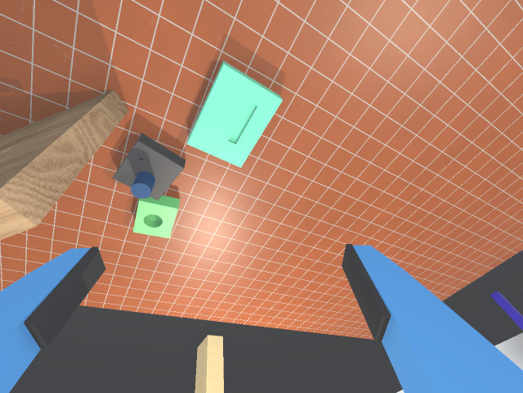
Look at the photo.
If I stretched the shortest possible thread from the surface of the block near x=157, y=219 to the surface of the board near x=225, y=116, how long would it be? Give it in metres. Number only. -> 0.094
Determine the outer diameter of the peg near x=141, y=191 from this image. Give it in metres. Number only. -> 0.022
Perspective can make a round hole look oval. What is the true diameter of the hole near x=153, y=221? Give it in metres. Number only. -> 0.025
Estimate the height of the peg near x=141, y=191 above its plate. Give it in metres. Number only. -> 0.025
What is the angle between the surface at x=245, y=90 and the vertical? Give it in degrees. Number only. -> 90
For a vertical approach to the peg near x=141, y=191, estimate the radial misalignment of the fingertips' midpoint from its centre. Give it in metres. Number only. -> 0.149
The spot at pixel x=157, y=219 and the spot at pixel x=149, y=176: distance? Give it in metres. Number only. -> 0.088
